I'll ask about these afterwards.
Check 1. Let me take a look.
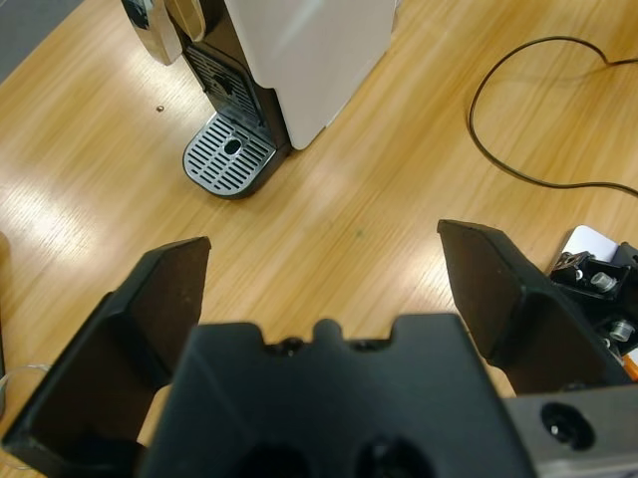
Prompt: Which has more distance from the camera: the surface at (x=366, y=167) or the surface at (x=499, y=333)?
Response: the surface at (x=366, y=167)

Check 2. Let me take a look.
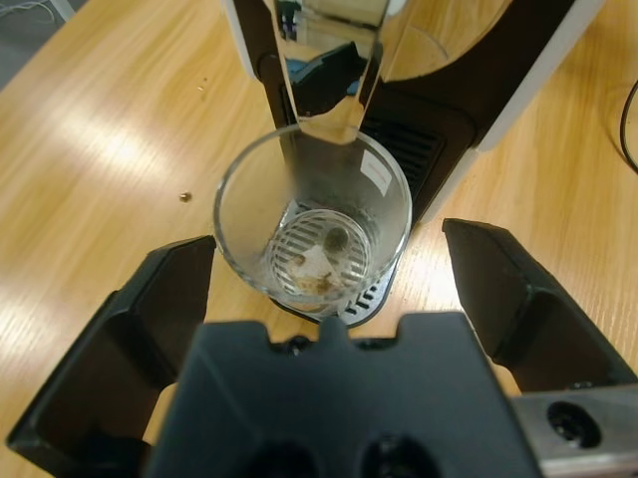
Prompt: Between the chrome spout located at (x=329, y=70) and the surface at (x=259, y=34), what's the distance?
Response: 5.0cm

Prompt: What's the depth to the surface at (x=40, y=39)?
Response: 140.2cm

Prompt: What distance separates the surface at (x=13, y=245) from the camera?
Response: 22.2cm

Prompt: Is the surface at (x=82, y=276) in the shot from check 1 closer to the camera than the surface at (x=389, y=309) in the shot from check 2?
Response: nope

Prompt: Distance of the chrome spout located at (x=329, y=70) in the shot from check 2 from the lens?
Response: 6.6cm

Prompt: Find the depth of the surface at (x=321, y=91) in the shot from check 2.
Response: 7.1cm

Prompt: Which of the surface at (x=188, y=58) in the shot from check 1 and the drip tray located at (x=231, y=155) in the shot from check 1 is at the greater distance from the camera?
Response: the drip tray located at (x=231, y=155) in the shot from check 1

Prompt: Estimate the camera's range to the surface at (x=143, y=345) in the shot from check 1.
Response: 7.8cm

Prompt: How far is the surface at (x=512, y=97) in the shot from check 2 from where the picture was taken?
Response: 8.8cm

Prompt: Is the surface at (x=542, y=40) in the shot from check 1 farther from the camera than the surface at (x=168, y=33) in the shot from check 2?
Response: yep

